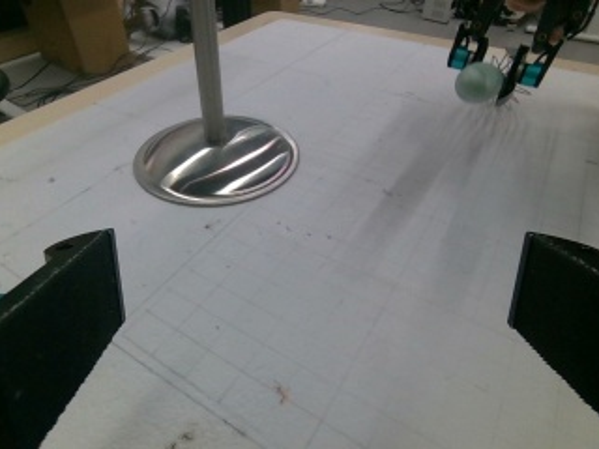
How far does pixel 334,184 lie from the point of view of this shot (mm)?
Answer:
343
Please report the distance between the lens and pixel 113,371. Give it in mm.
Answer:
210
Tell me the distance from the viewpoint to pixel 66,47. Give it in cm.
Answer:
183.7
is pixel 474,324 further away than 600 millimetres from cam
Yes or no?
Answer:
No
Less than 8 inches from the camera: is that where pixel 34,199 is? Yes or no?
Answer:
No
